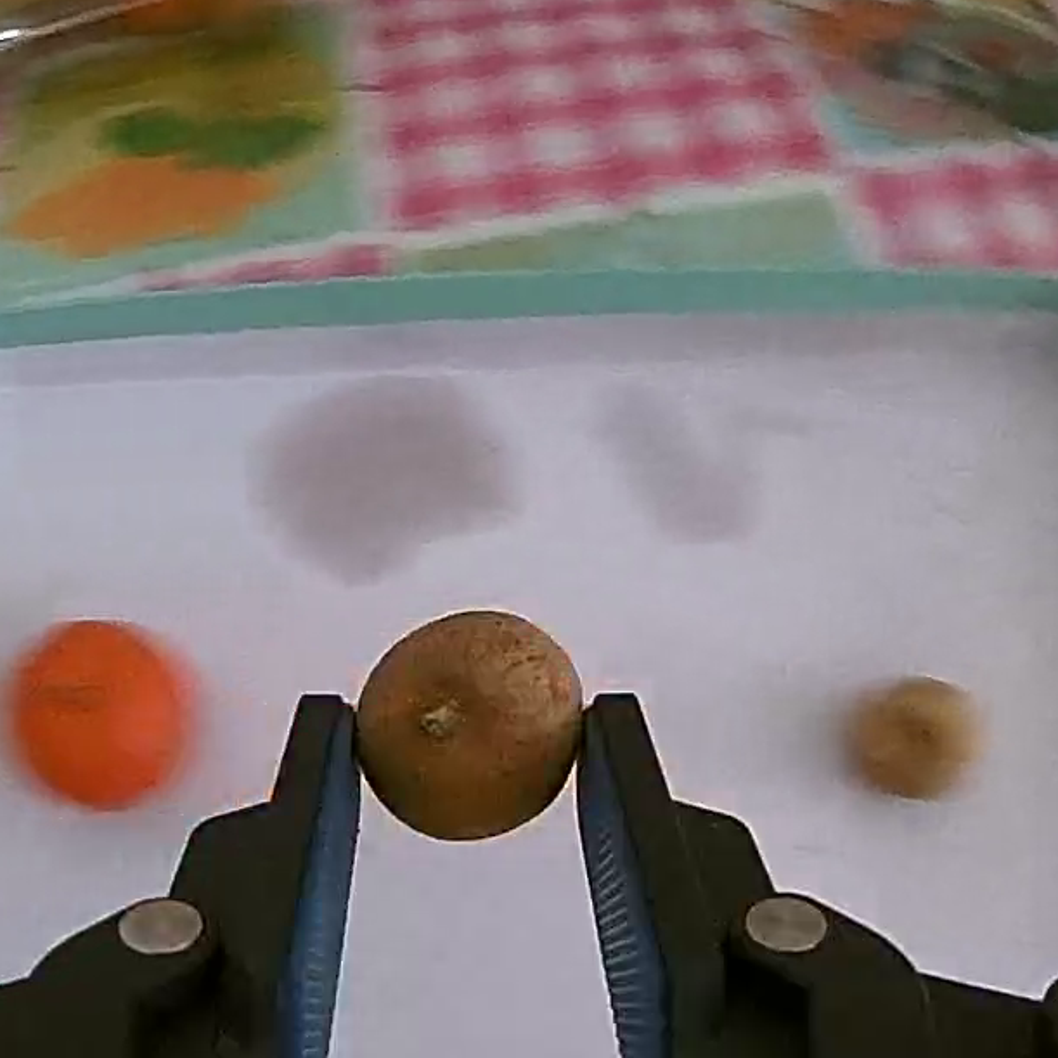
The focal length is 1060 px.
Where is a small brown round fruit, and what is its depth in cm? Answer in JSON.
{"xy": [464, 714], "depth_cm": 11.1}
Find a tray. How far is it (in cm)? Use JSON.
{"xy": [764, 494], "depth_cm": 23.2}
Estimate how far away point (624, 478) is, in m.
0.237
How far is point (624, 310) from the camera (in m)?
0.237
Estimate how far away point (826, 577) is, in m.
0.222
